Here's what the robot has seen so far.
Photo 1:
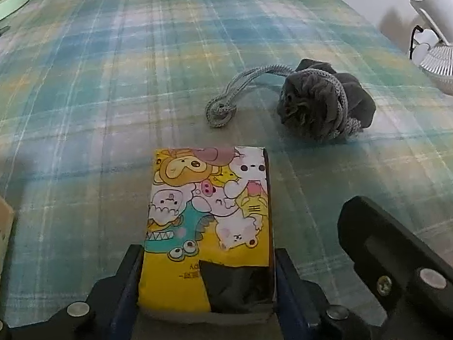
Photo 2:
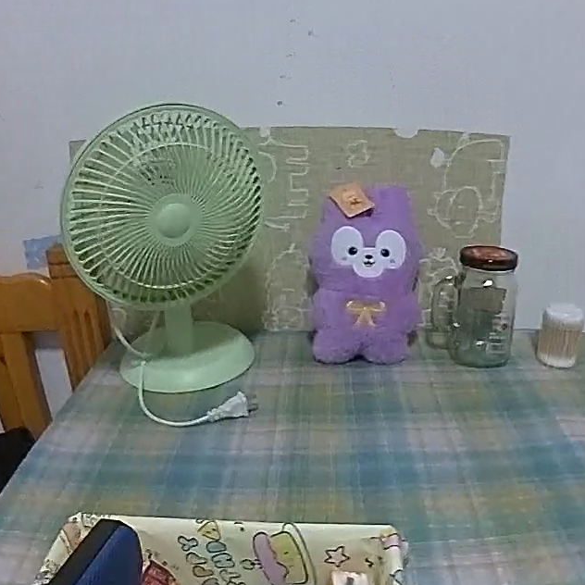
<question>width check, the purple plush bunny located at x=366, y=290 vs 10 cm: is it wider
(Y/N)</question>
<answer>Y.</answer>
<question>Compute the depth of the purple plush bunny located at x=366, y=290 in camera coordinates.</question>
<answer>68 cm.</answer>
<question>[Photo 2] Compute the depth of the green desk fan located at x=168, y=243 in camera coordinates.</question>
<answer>52 cm.</answer>
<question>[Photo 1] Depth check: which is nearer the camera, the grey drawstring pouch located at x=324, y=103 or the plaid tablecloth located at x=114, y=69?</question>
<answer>The grey drawstring pouch.</answer>
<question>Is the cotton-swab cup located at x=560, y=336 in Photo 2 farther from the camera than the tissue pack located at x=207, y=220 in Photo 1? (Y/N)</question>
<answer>Y.</answer>
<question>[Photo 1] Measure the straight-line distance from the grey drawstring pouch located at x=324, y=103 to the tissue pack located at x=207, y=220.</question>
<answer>9 cm.</answer>
